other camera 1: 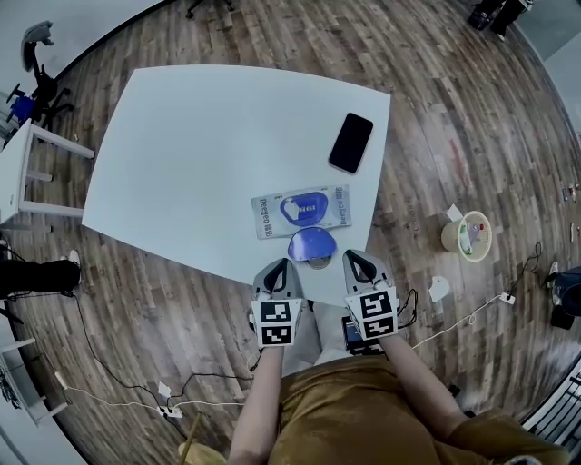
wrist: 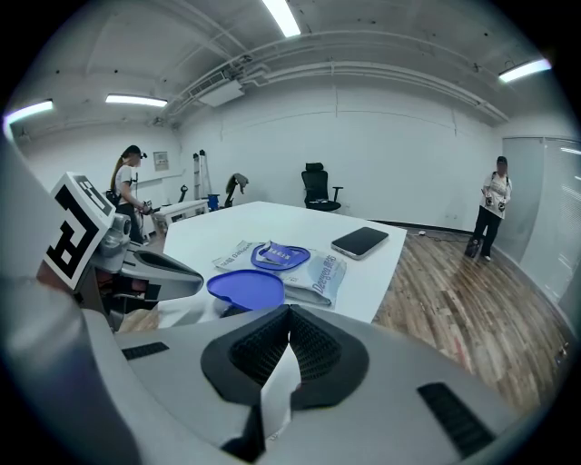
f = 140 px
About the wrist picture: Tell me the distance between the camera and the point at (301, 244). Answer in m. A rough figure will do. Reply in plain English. Looks like 0.3m.
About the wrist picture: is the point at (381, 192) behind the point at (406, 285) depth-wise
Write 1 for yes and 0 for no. 1
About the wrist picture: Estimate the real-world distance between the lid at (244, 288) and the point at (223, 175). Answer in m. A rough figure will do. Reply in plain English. About 3.5m apart.
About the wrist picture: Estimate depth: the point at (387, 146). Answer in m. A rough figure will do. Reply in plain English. Roughly 1.8m.
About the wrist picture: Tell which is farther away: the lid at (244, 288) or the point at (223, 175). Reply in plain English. The point at (223, 175) is more distant.
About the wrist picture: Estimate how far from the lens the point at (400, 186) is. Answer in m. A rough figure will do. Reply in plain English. 2.0m, roughly.
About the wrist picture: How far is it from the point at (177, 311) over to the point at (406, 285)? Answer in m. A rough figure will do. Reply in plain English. Somewhere around 1.6m.
